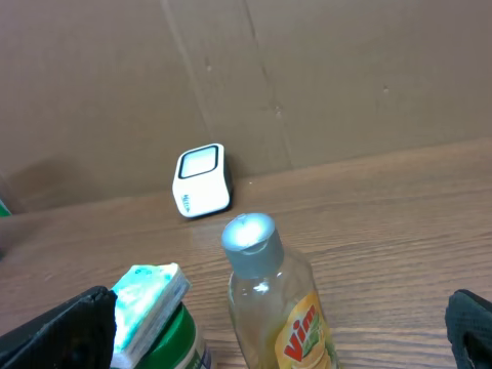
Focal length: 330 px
How far off is the bottle at x=276, y=311 from the fingertips in each gripper direction? Answer in cm. No need to be exact.
1 centimeter to the left / 7 centimeters down / 7 centimeters forward.

